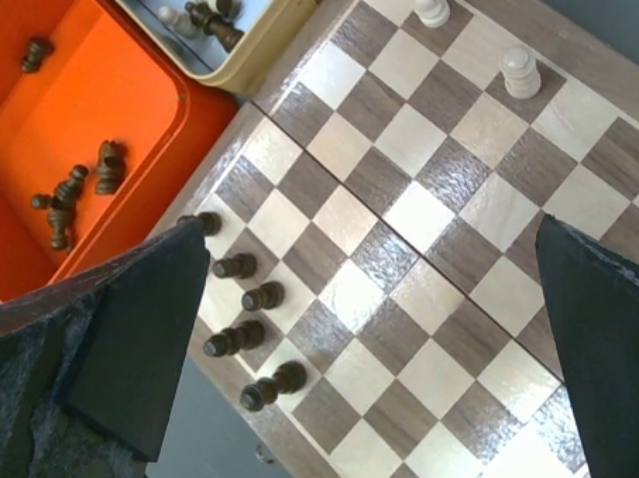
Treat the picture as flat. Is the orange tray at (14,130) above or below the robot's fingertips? Above.
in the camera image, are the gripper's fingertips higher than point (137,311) Yes.
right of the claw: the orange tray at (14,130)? No.
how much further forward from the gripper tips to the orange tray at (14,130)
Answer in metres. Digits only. 0.214
